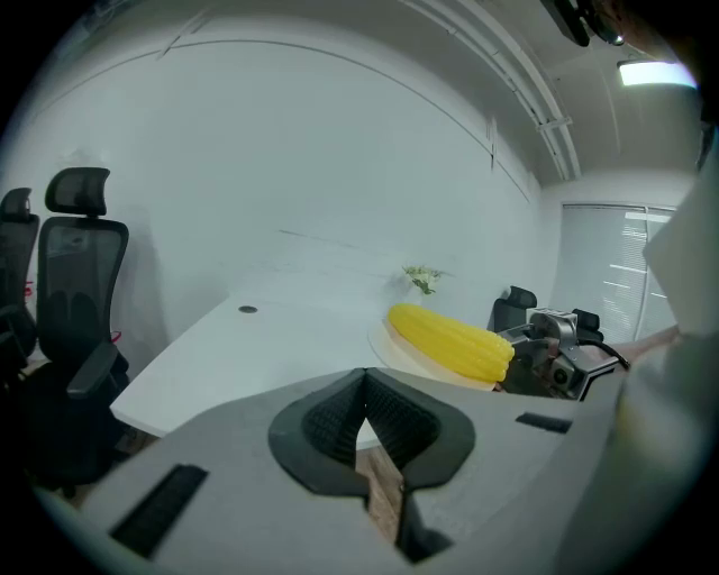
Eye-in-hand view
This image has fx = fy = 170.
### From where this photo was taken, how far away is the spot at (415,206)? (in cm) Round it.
86 cm

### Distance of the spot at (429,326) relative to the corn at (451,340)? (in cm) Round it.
3 cm

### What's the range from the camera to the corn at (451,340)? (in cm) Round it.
16 cm

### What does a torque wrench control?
How tightly a bolt is turned

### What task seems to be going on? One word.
Grasping

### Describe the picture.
A fisheye view past a dark gripper shows a white table with a yellow corn cob on a plate, a small flower arrangement, and black office chairs in a white room.

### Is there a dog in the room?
No, there is no dog in view.

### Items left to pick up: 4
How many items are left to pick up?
There are 4 items left to pick up.

